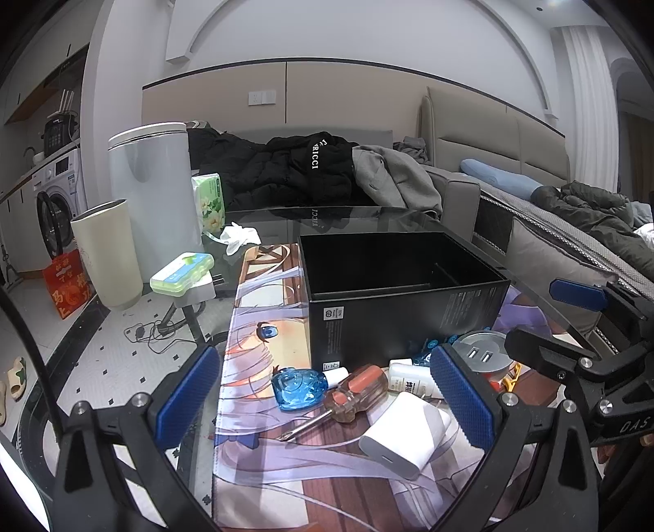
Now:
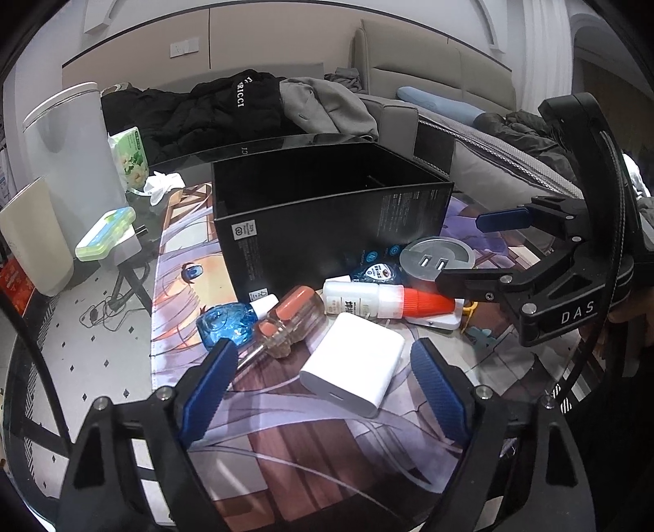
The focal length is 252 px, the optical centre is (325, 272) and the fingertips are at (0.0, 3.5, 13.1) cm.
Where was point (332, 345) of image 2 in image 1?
[392, 418]
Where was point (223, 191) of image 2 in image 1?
[309, 268]
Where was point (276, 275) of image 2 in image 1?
[348, 350]
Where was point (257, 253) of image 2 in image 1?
[339, 333]
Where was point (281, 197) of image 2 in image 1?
[360, 278]
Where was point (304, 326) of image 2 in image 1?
[368, 399]
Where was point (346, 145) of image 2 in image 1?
[419, 234]
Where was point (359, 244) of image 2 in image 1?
[423, 333]
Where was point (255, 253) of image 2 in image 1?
[338, 333]
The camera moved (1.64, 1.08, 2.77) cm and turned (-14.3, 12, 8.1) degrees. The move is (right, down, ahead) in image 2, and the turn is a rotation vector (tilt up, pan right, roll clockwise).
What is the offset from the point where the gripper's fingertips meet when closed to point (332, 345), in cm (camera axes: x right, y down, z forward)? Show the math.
Same point in image 1: (392, 418)
Lens distortion: too large to triangulate
Depth by eye ≈ 12.1 cm
Right of the camera ≈ 0.4 cm
Down from the camera ≈ 3.7 cm
From the fingertips = (right, down, depth) - fingertips = (0.4, 3.7, 12.1) - (0.0, 3.5, 13.1) = (0.4, 0.2, -1.0) cm
Between the fingers? yes
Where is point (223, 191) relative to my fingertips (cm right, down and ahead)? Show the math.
Same point in image 1: (309, 268)
Lens distortion: too large to triangulate
Depth by eye ≈ 22.2 cm
Right of the camera ≈ -9.9 cm
Down from the camera ≈ -7.9 cm
From the fingertips = (right, down, depth) - fingertips = (-9.9, -7.9, 22.2) - (0.0, 3.5, 13.1) = (-9.9, -11.4, 9.1) cm
Between the fingers? no
